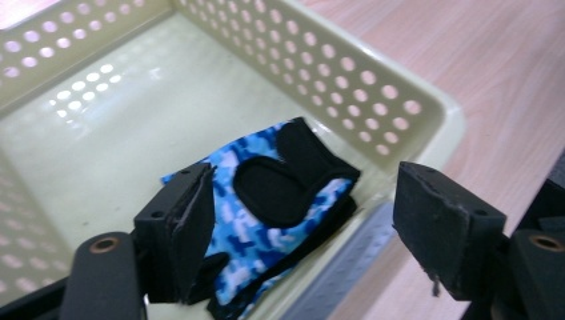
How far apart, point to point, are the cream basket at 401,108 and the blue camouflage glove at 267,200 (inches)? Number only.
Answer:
3.8
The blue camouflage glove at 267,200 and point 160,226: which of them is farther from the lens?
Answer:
blue camouflage glove at 267,200
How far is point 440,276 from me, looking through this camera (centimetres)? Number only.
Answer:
7.5
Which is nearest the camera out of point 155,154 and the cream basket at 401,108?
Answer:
cream basket at 401,108
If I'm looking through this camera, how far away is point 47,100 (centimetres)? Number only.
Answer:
24.5
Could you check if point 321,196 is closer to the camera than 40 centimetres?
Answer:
yes
